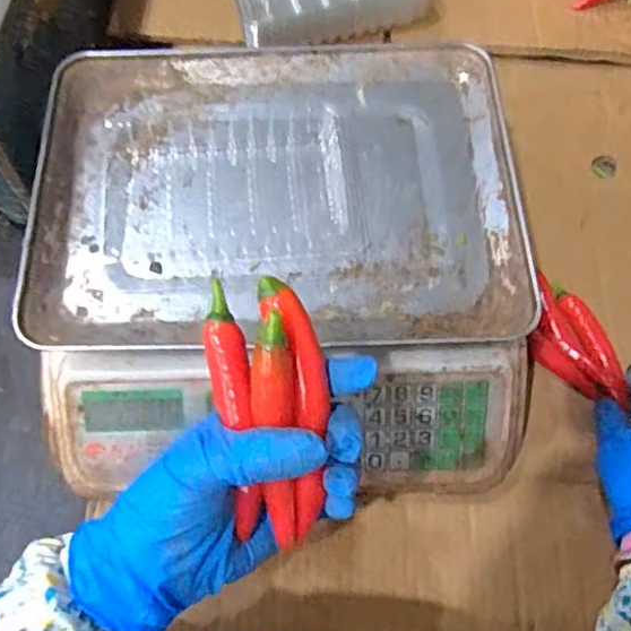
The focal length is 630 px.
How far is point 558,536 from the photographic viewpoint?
46.9 centimetres

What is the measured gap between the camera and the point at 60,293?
40.6 cm

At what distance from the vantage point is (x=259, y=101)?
466mm

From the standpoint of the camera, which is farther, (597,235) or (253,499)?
(597,235)

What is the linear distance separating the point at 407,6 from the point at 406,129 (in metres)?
0.215

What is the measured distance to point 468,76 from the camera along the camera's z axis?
472 mm

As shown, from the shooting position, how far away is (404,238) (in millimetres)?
431

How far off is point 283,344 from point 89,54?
0.311m

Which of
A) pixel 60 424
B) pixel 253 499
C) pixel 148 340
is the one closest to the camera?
pixel 253 499

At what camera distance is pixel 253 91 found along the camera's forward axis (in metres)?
0.471

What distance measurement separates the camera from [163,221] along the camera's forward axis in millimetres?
430

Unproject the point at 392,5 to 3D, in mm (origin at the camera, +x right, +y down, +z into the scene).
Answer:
(74, -299, 595)

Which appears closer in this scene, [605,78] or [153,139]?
[153,139]

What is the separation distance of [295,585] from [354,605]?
1.67 inches

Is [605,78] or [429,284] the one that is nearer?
[429,284]

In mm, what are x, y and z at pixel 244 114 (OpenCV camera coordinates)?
(-53, -151, 461)

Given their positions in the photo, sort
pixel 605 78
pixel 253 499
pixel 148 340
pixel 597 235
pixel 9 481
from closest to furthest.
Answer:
pixel 253 499, pixel 148 340, pixel 9 481, pixel 597 235, pixel 605 78

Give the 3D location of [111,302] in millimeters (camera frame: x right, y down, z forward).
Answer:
(-136, -9, 409)

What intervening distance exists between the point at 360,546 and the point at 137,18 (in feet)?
1.805

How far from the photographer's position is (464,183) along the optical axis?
1.444 feet

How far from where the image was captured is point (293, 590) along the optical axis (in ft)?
1.466

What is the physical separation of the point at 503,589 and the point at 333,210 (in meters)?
0.288

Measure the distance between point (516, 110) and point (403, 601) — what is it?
437 millimetres
